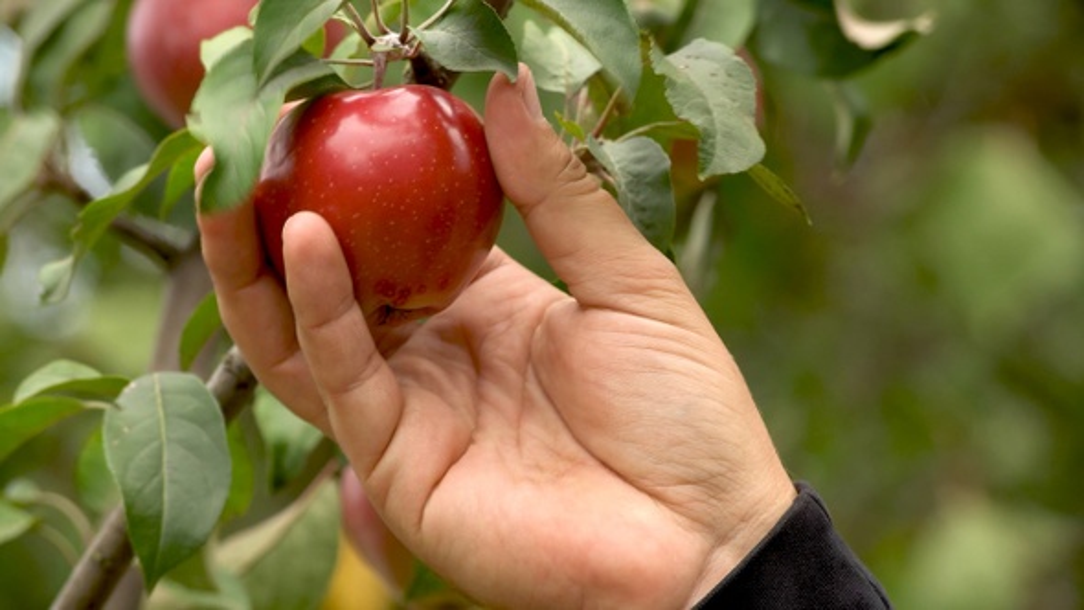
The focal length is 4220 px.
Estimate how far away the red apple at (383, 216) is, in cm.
110.7
